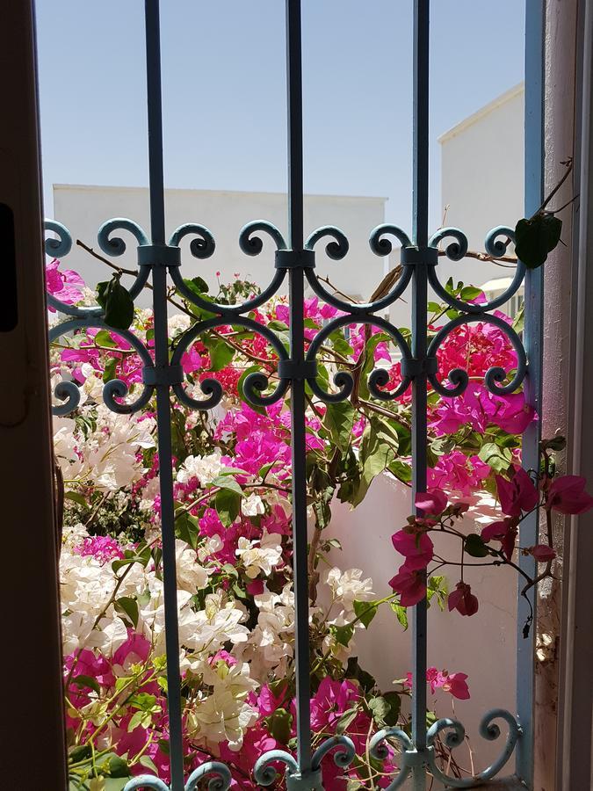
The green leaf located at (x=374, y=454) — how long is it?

0.101 m

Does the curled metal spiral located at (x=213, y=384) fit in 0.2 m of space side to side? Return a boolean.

True

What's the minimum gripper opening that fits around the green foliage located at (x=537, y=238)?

0.041 m

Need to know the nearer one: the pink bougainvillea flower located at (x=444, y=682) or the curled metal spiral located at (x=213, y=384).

The curled metal spiral

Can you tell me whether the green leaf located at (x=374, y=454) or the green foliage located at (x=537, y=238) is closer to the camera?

The green foliage

